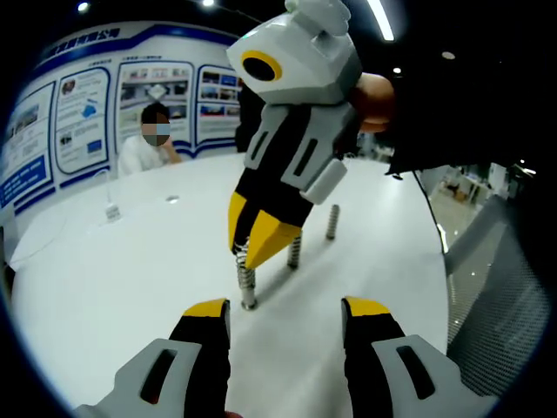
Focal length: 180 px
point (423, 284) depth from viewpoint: 19 cm
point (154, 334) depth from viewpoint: 12 cm
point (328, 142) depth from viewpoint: 10 cm
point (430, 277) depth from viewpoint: 20 cm
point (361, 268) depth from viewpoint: 23 cm
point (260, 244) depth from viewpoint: 12 cm
